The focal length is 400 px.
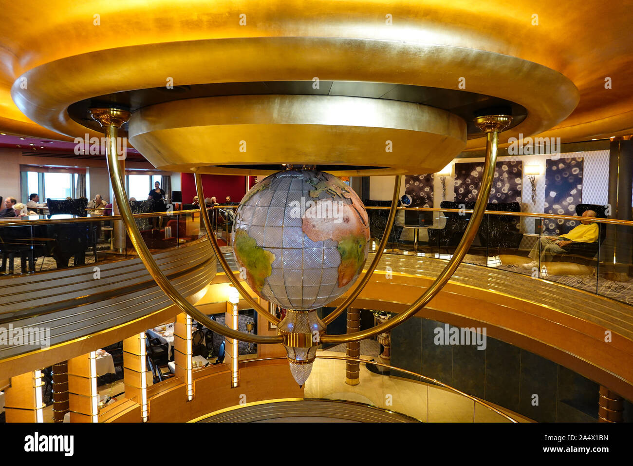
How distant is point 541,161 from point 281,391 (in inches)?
419

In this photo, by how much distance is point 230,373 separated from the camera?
10945mm

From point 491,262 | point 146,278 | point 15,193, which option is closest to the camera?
point 146,278

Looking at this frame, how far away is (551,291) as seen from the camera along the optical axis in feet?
20.8

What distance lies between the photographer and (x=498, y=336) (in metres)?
7.26

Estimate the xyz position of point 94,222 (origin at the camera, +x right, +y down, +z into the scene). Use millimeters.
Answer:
(-3170, -156, 5738)

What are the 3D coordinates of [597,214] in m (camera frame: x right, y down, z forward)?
(5.83, -0.39, 8.34)

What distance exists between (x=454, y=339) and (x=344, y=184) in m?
11.2

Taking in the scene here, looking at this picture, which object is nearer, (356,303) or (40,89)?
(40,89)

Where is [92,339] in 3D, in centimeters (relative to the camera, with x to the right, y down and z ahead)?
(-297, 140, 534)

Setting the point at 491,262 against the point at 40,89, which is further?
the point at 491,262

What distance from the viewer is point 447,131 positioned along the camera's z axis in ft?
4.30

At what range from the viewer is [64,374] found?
26.6 ft

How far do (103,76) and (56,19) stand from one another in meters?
0.15

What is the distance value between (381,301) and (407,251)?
142 cm

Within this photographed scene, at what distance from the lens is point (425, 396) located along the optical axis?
722 centimetres

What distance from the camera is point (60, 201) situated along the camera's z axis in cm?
973

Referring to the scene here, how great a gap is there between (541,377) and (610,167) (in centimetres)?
564

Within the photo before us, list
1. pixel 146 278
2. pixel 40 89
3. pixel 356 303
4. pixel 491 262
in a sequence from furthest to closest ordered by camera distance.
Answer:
pixel 356 303, pixel 491 262, pixel 146 278, pixel 40 89

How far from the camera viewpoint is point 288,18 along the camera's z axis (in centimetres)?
78

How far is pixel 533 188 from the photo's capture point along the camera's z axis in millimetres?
13109

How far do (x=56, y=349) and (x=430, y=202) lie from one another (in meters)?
13.5

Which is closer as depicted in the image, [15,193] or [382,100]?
[382,100]
